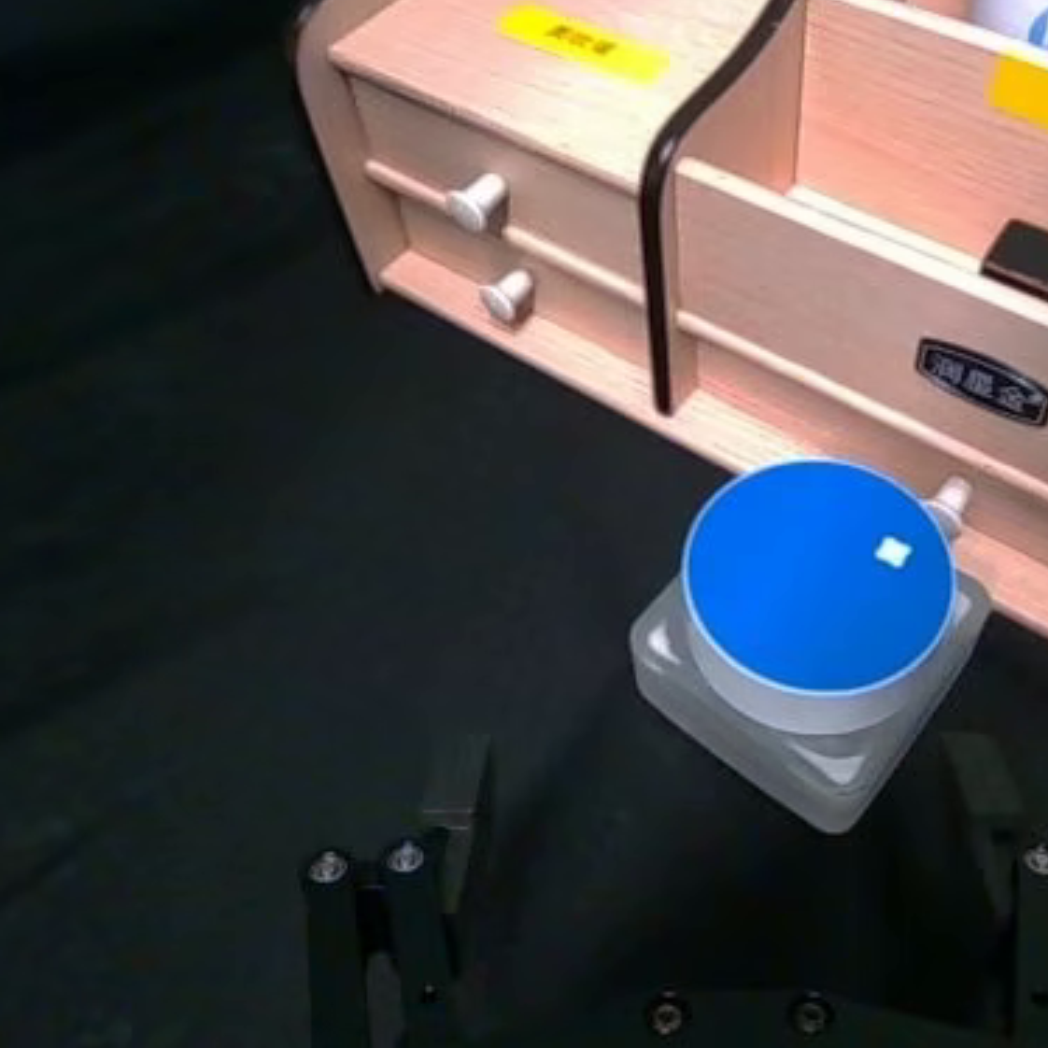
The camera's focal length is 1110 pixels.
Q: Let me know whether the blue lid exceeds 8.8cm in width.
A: No
